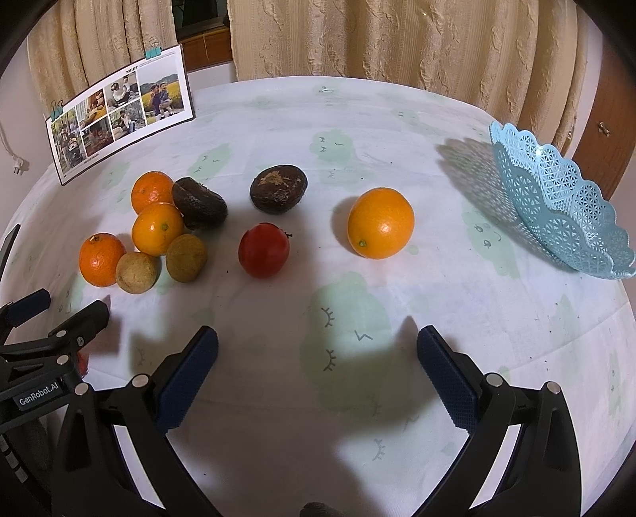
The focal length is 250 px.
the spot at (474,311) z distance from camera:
11.7cm
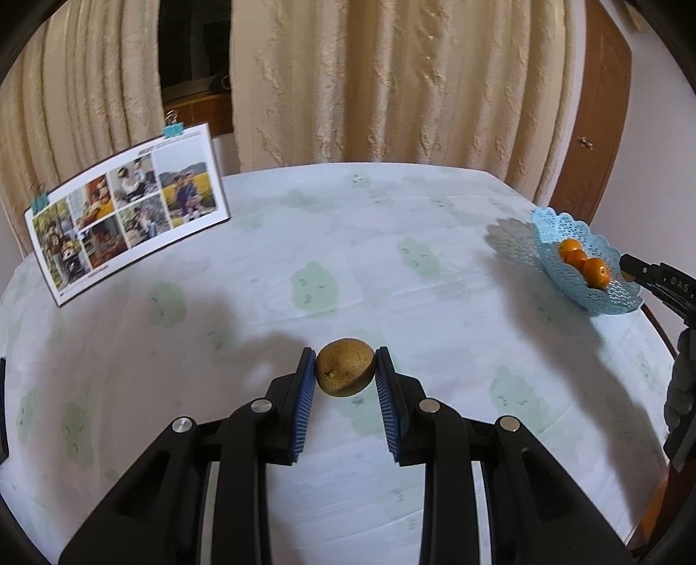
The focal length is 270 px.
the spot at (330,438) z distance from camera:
15.3cm
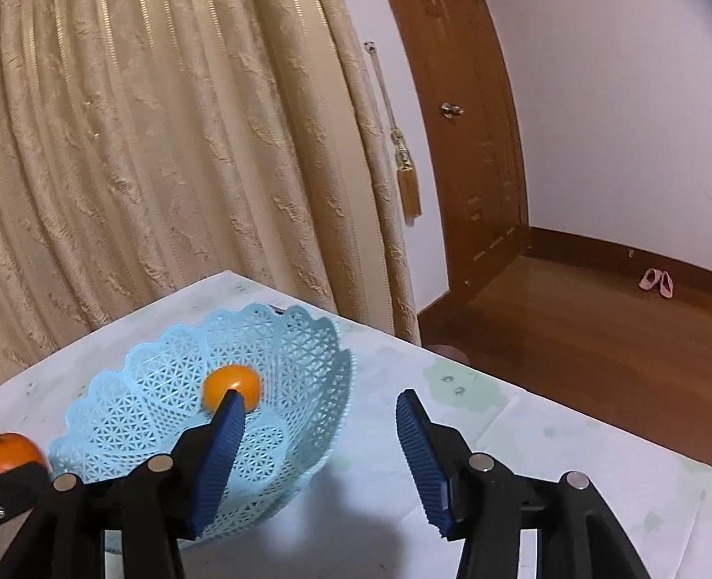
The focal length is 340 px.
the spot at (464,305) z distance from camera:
171.0cm
